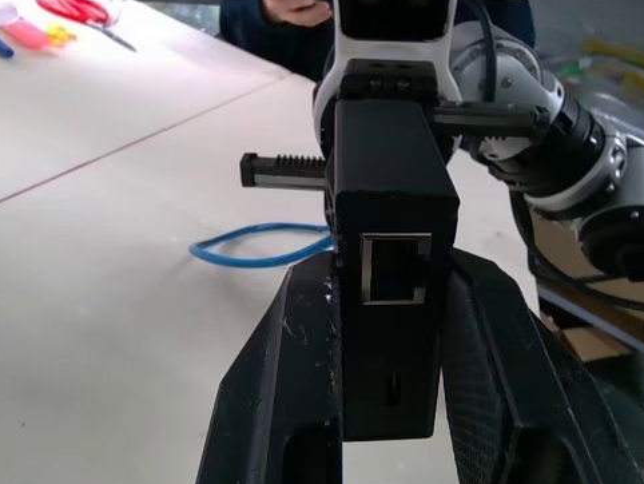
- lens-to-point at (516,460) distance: 60 mm
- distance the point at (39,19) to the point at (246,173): 481 mm
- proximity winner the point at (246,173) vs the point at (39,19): the point at (246,173)
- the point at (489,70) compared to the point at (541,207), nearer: the point at (489,70)
